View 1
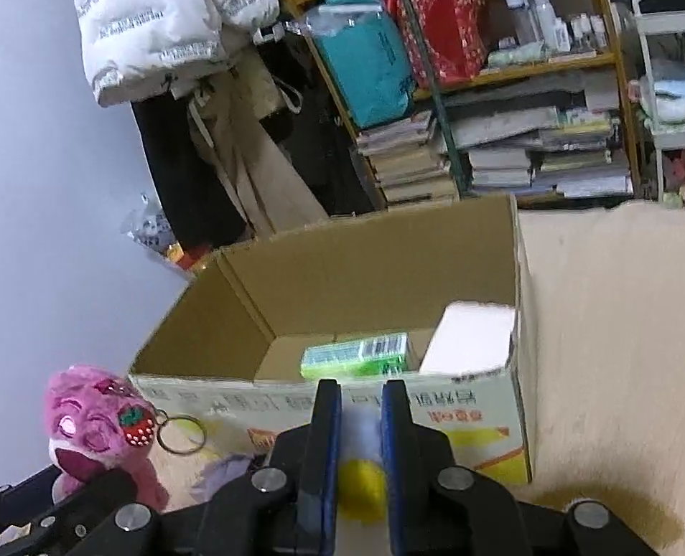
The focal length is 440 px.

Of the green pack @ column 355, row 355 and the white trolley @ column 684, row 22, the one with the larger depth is the white trolley.
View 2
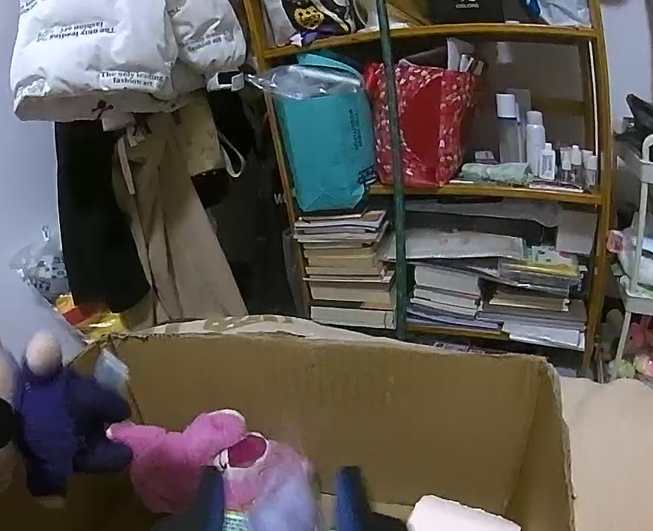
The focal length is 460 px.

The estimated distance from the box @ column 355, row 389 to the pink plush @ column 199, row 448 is 8.5 centimetres.
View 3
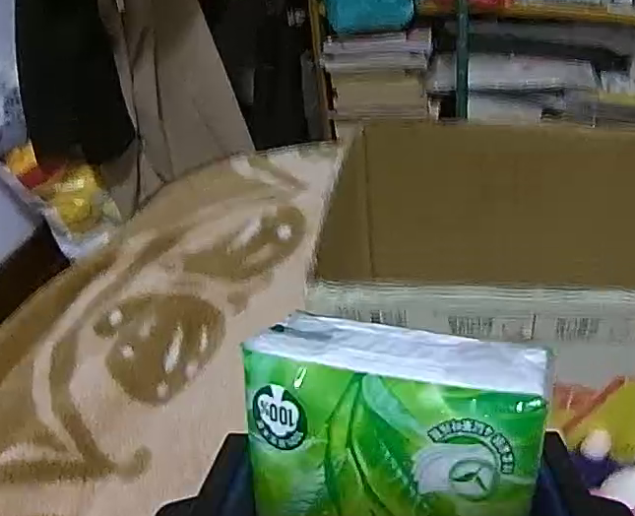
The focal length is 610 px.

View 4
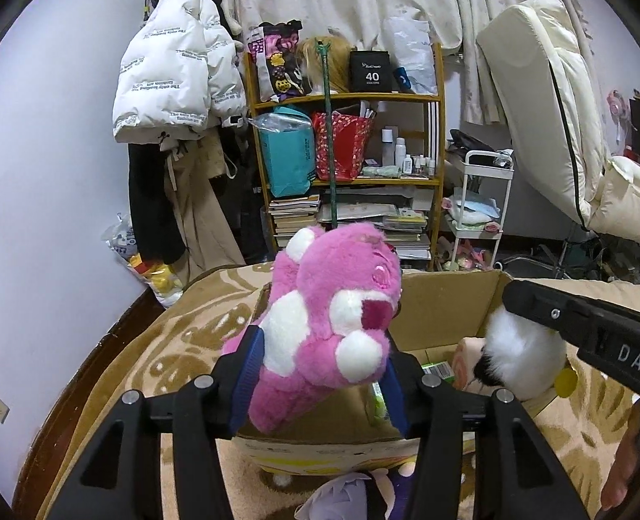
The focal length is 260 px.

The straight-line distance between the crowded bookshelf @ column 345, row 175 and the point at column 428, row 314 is 75.4 centimetres.
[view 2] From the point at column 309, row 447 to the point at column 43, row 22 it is 79.7 centimetres.
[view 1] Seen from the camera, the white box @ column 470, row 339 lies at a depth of 25.2 centimetres.
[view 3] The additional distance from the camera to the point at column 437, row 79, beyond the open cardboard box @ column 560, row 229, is 72.0 centimetres.
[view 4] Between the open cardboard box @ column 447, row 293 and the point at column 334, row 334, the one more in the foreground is the point at column 334, row 334.
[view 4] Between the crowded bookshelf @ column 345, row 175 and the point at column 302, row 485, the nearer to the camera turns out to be the point at column 302, row 485.
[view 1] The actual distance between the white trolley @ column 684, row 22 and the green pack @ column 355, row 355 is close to 77.6 centimetres.
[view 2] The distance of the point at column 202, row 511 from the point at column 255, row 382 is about 14.3 centimetres.
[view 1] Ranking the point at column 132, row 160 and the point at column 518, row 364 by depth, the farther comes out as the point at column 132, row 160.
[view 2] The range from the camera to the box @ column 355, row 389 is 21.6 centimetres.
